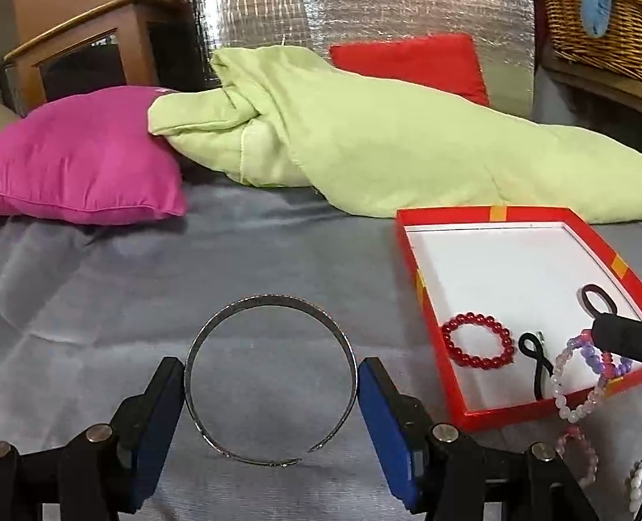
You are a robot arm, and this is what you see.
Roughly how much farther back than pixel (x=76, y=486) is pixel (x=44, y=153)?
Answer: 32.1 cm more distance.
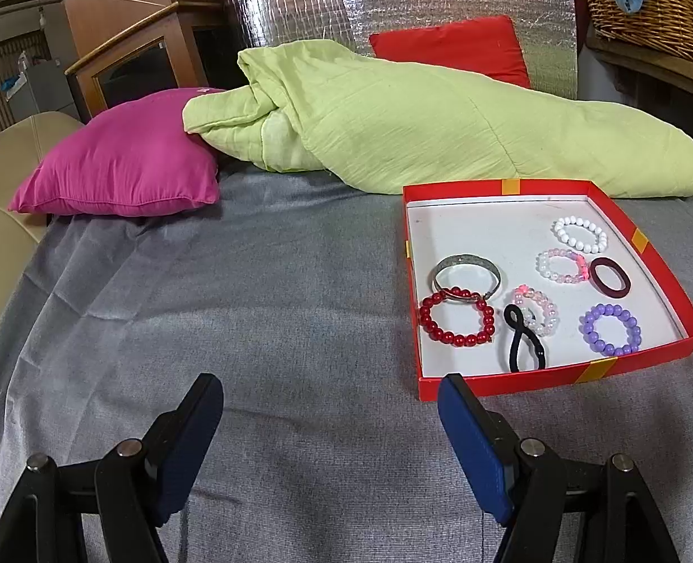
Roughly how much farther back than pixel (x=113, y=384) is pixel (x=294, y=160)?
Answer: 17.9 cm more distance.
